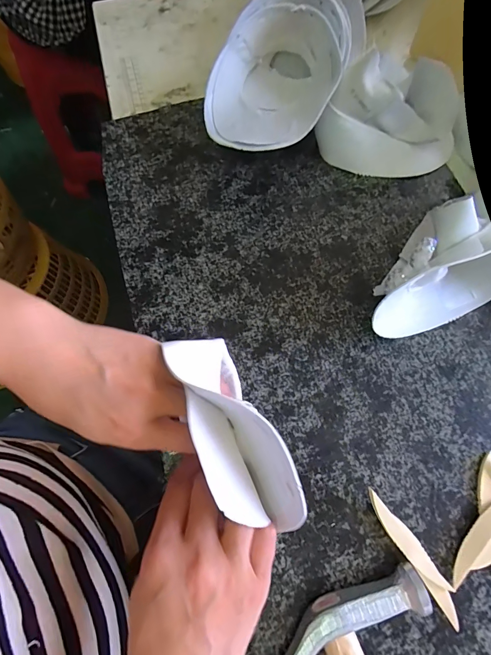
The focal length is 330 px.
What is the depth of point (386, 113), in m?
0.318
